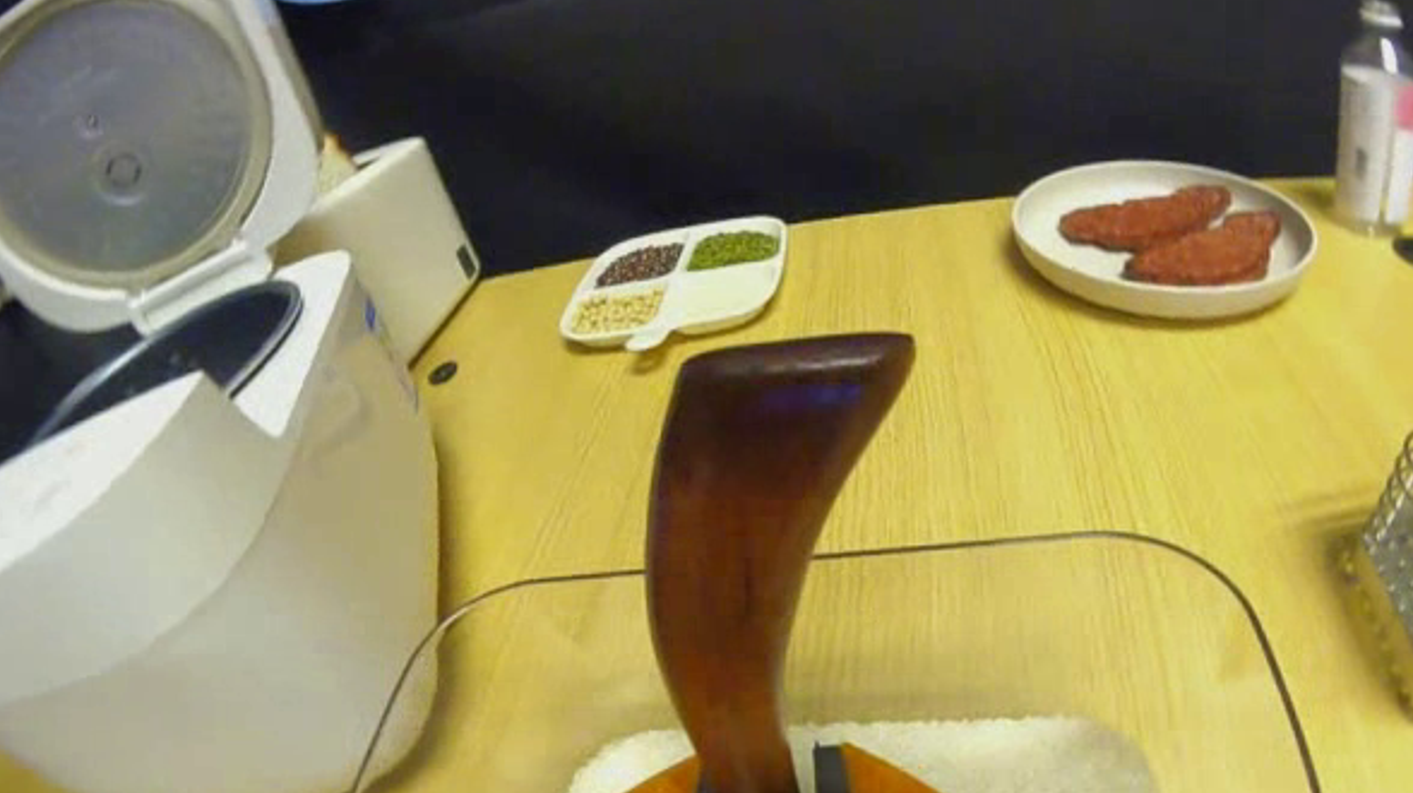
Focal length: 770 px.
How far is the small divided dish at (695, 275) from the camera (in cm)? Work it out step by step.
True size: about 17.1 cm
Edges: (562, 313), (783, 258)
Size in the image = sqrt((783 - 562)^2 + (313 - 258)^2) = 228 px
Depth = focal length * true size / size in the image = 770 * 17.1 / 228 = 57.8 cm
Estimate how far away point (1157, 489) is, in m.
0.306
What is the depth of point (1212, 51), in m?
0.538
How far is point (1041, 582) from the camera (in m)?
0.283
